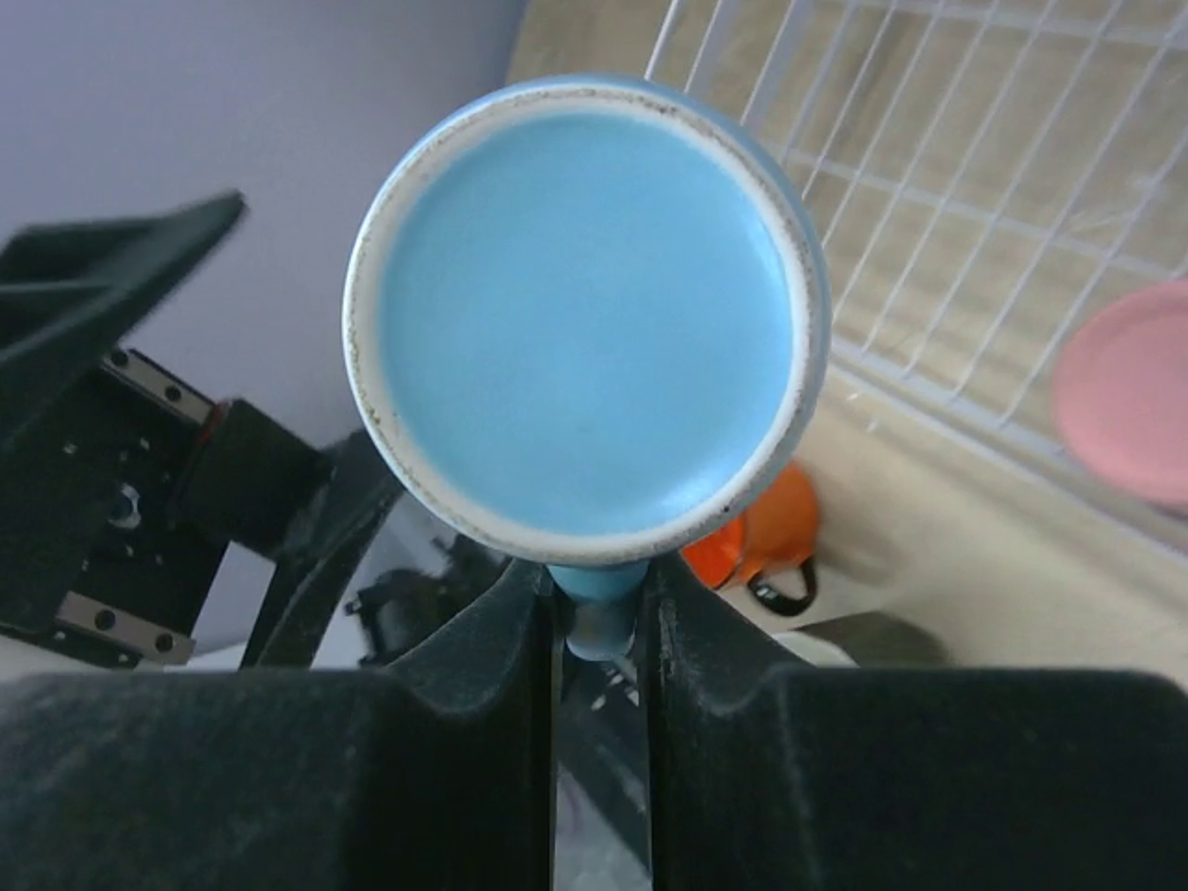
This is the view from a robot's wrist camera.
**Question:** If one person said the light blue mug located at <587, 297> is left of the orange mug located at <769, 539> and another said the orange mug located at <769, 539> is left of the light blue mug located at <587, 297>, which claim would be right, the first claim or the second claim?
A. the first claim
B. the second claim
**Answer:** A

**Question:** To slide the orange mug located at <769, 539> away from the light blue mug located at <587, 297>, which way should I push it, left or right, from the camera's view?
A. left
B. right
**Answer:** B

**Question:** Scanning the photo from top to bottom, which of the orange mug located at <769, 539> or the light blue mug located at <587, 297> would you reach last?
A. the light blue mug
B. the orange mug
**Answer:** B

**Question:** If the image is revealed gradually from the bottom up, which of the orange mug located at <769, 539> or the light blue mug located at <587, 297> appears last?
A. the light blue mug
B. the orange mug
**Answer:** A

